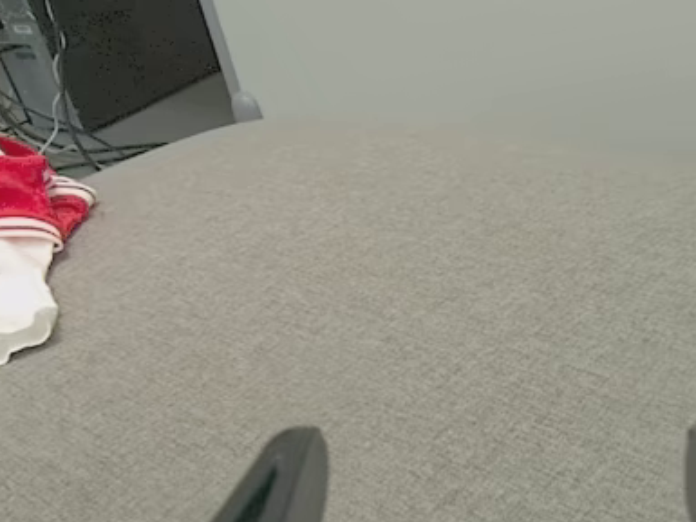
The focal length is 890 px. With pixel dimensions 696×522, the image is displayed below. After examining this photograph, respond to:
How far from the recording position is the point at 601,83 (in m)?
0.725

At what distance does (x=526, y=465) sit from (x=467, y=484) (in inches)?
0.67

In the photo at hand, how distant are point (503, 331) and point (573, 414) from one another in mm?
53

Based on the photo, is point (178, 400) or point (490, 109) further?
point (490, 109)

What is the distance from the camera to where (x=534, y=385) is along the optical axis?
0.854 ft

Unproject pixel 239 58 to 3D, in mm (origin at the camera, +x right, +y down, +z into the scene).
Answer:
(-115, -219, 1048)

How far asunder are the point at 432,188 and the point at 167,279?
0.126 meters

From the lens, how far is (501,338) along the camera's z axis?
0.941 feet

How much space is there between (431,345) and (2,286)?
0.639ft

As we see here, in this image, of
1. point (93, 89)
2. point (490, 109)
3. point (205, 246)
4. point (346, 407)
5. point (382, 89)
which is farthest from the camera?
point (93, 89)

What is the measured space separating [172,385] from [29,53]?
1516mm

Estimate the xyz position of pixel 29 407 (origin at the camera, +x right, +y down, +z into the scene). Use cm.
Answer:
(-10.8, 5.1, 32.3)

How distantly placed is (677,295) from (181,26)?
174.4cm

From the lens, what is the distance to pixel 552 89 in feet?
2.496

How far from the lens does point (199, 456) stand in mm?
271

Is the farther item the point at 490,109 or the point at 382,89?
the point at 382,89

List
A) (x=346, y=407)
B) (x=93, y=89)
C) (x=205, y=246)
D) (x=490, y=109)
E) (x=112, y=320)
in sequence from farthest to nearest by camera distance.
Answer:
(x=93, y=89) > (x=490, y=109) > (x=205, y=246) > (x=112, y=320) > (x=346, y=407)

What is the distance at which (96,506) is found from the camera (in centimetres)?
26.4

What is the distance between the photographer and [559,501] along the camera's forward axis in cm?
21.4

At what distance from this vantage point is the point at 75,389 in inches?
12.81

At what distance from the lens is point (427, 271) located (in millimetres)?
343

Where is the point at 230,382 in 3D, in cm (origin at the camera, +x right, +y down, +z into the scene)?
(-3.8, 4.0, 30.2)

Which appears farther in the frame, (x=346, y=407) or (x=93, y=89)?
(x=93, y=89)
